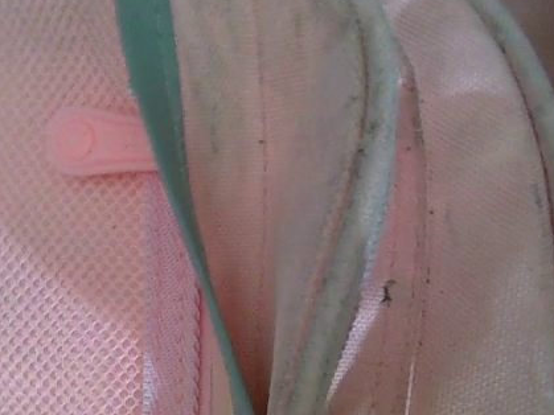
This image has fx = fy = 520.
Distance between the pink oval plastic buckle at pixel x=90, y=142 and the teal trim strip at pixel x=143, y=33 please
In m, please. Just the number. 0.027
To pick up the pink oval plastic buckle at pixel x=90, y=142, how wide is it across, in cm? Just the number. 1.4
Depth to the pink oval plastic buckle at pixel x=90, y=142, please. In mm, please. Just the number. 109
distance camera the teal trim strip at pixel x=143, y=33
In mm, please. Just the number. 112
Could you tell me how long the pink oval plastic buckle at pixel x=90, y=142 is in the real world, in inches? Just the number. 0.8
